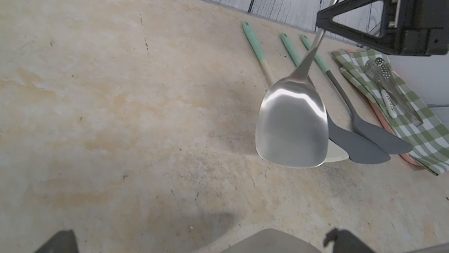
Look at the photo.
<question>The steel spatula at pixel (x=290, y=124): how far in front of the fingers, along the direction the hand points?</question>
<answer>About 170 mm.</answer>
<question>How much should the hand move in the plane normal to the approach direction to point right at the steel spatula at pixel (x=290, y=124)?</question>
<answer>You'd move 101 mm right and 69 mm down.</answer>
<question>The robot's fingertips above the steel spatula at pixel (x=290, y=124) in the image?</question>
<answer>No.</answer>
